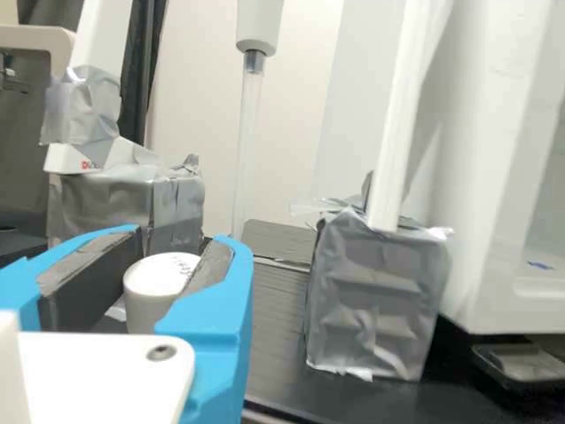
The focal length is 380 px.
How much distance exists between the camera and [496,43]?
0.28 m

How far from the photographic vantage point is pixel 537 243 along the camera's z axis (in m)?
0.49

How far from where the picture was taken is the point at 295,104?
1072 millimetres

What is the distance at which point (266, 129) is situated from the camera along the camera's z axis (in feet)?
3.62

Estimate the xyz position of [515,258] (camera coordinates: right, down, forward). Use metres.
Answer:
(0.172, 0.034, 0.287)

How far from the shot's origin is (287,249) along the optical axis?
592 mm

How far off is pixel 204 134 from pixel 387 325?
0.97 m

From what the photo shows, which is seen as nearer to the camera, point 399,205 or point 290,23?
point 399,205

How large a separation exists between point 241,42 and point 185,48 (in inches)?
36.39

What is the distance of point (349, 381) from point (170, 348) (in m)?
0.24

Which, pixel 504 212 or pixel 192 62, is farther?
pixel 192 62

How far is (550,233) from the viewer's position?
19.05 inches

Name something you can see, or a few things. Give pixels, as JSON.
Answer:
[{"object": "round white cap", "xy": [152, 287]}]

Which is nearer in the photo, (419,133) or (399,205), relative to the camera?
(399,205)

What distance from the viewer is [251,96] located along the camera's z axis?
0.989ft

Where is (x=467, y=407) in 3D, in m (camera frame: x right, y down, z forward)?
(0.128, 0.135, 0.269)

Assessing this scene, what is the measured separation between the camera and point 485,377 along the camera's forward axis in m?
0.31

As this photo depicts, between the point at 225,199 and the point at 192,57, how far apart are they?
0.42 metres
